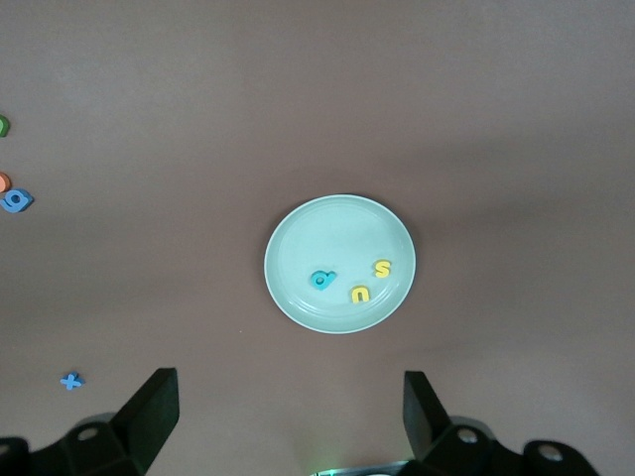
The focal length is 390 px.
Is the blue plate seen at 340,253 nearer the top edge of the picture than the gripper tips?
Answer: yes
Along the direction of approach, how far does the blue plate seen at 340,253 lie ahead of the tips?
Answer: 358 mm
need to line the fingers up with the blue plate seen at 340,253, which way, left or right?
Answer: right
